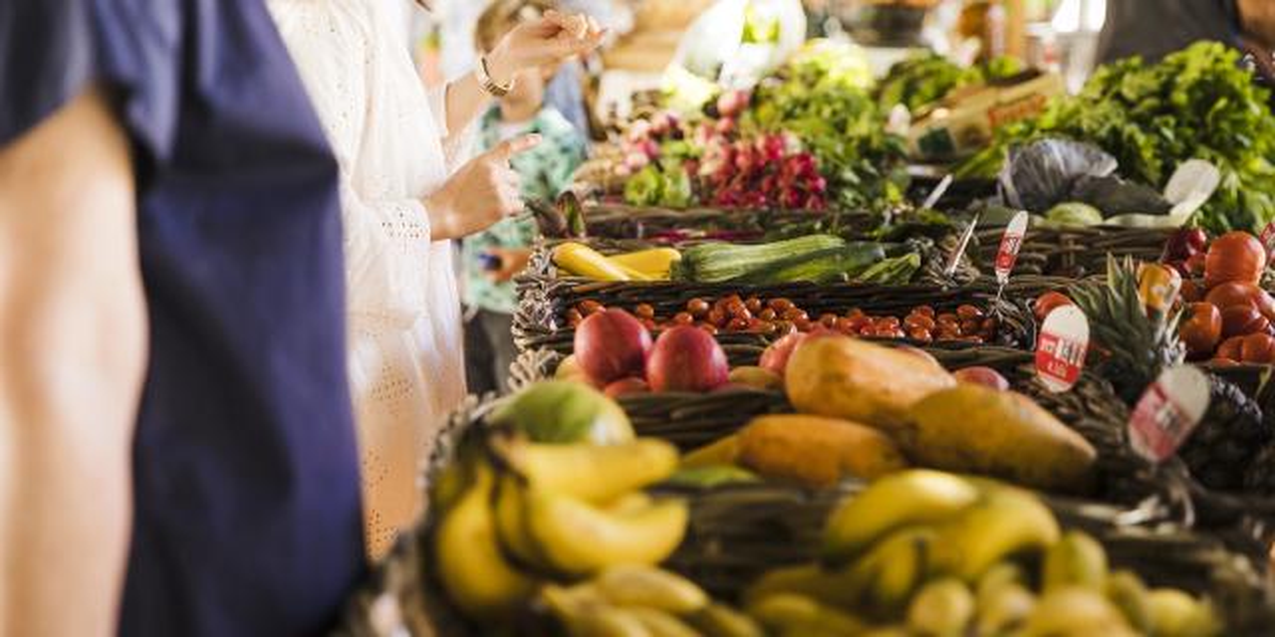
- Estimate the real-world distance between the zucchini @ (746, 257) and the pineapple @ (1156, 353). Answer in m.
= 0.69
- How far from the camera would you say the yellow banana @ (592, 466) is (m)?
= 1.43
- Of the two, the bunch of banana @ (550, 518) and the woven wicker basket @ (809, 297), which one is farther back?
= woven wicker basket
